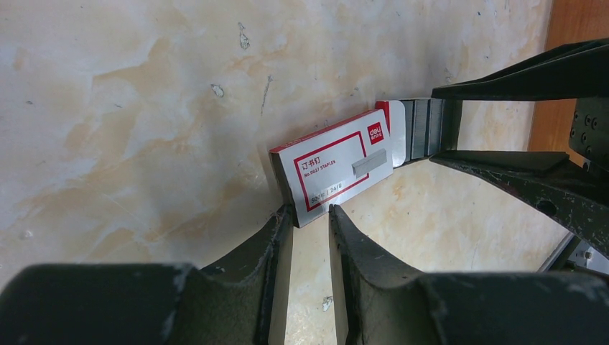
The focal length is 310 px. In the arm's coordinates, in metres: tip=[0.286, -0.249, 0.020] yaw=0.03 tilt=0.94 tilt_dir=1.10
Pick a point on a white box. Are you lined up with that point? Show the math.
White box: pixel (328, 164)
Going straight down, the gripper lands at: (309, 212)
Offset right in the picture ~ 0.011 m
Offset up in the picture ~ 0.023 m
Picture right, in the arm's axes = (cos(yaw), sin(yaw)) = (cos(0.03), sin(0.03)) = (1.000, 0.030)
Picture up, in the arm's axes = (-sin(yaw), cos(yaw)) = (-0.030, 1.000)
Move = offset right * picture right + offset up * picture up = 0.011 * (1.000, 0.030) + 0.023 * (-0.030, 1.000) = (0.010, 0.023) m
Goal = tip + move = (0.286, -0.249) + (0.010, 0.023) = (0.296, -0.226) m
Distance to move = sqrt(0.010**2 + 0.023**2) = 0.025 m
Lined up (within 0.02 m)? 0.025 >= 0.02, so no
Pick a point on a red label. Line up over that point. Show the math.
Red label: pixel (375, 129)
Going straight down, the gripper lands at: (309, 212)
Offset right in the picture ~ 0.040 m
Offset up in the picture ~ 0.041 m
Picture right, in the arm's axes = (cos(yaw), sin(yaw)) = (cos(0.03), sin(0.03)) = (1.000, 0.030)
Picture up, in the arm's axes = (-sin(yaw), cos(yaw)) = (-0.030, 1.000)
Move = offset right * picture right + offset up * picture up = 0.040 * (1.000, 0.030) + 0.041 * (-0.030, 1.000) = (0.039, 0.042) m
Goal = tip + move = (0.286, -0.249) + (0.039, 0.042) = (0.325, -0.207) m
Distance to move = sqrt(0.039**2 + 0.042**2) = 0.057 m
Lined up to begin with (within 0.02 m)? 0.057 >= 0.02, so no
